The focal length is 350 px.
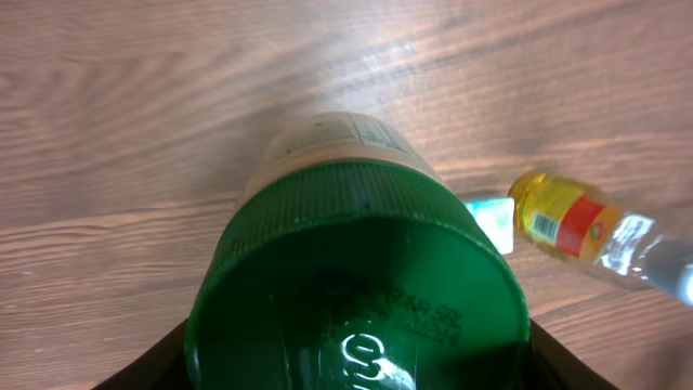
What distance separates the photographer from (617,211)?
23.5 cm

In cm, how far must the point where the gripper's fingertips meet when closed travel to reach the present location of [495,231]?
24.9

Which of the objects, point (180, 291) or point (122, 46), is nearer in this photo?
point (122, 46)

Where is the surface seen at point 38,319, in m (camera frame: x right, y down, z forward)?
(-0.284, 0.113, 0.320)

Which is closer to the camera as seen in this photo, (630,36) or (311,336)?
(311,336)

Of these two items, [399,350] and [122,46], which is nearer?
[399,350]

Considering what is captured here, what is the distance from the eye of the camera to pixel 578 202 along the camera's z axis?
0.264m

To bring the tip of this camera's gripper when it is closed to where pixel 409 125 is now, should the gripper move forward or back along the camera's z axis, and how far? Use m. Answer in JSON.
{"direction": "forward", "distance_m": 0.213}

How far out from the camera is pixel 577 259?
0.249 metres

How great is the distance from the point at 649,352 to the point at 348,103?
0.434 metres

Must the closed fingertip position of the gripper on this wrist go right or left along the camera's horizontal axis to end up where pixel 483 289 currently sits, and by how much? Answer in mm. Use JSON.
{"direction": "right", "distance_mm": 25}

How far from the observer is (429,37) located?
29.3 centimetres

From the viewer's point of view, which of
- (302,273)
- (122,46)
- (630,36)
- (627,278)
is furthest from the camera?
(630,36)

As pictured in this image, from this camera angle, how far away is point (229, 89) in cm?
28.9

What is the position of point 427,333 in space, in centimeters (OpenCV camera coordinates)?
(1.5, 2.6, 6.6)

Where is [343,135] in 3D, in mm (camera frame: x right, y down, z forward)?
(-1, -17, 97)

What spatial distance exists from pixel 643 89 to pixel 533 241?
0.177m

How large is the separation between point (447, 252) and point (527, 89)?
306 millimetres

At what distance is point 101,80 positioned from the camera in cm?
27.8

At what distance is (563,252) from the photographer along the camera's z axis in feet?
0.865

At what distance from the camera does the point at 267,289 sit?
0.200 ft

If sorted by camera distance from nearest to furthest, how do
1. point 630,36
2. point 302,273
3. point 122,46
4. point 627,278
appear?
1. point 302,273
2. point 627,278
3. point 122,46
4. point 630,36

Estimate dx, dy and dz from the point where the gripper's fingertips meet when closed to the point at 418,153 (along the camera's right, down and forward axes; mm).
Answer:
(64, -72, 220)

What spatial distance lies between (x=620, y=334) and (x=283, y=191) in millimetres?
469

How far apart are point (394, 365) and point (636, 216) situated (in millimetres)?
235

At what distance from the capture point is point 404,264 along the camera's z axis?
6.2 cm

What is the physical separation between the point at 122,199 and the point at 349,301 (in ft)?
1.010
